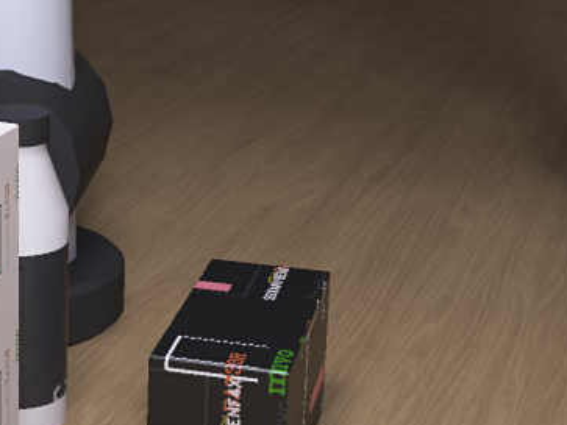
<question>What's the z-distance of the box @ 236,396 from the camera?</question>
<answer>64 cm</answer>
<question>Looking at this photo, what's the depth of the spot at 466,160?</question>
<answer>122 cm</answer>
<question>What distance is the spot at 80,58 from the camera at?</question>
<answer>88 cm</answer>
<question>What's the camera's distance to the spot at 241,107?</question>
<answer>135 cm</answer>
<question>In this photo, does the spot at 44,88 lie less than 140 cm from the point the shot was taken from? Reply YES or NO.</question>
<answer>YES</answer>
